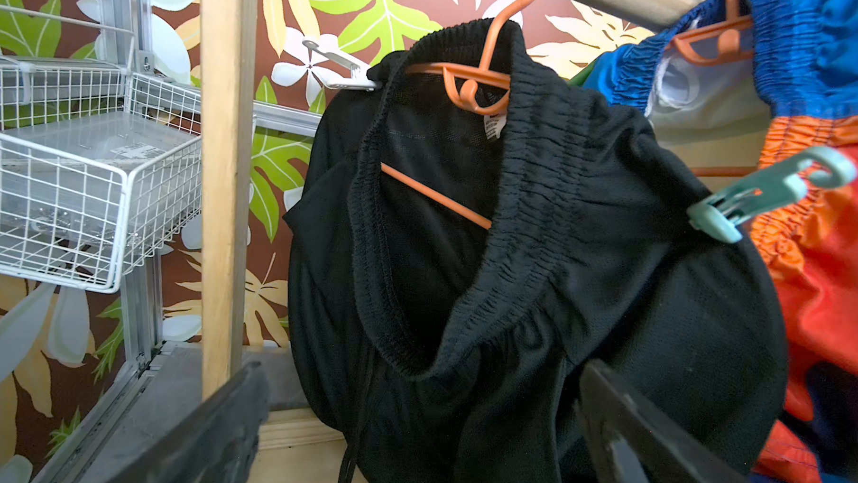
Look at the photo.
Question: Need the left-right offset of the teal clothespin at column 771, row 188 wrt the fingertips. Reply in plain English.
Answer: 5.1 in right, approximately.

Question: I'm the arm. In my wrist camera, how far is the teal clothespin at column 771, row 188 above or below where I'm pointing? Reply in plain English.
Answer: Shift 1.5 in up to line up.

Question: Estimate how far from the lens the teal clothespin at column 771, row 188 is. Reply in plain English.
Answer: The camera is 4.7 in from the teal clothespin at column 771, row 188.

